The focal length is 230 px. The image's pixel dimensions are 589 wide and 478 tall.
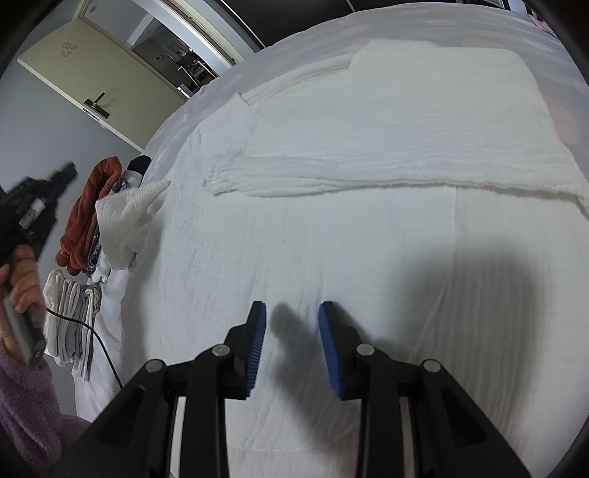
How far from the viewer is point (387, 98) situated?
0.153 m

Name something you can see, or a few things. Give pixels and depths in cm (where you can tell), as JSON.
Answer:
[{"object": "fuzzy purple sleeve", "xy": [25, 411]}, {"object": "large white garment", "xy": [368, 228], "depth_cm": 12.1}]

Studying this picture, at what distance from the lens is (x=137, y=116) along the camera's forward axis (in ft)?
3.782

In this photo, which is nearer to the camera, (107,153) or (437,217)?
(437,217)

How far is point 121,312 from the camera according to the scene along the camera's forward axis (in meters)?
0.271

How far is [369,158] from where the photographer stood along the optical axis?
0.139m

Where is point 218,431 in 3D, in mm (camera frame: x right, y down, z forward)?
(-20, 49, 44)

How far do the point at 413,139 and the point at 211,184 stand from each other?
20.5cm

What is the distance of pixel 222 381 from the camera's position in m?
0.067

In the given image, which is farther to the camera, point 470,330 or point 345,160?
point 345,160

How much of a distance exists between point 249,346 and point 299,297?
0.051 m

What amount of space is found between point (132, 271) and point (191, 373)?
1.025 ft

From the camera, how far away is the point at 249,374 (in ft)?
0.236

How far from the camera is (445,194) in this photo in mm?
102

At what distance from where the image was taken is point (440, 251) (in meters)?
0.095

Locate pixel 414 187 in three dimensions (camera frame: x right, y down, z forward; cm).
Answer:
(7.0, -3.6, 11.4)

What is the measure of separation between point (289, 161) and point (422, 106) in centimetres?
12.2
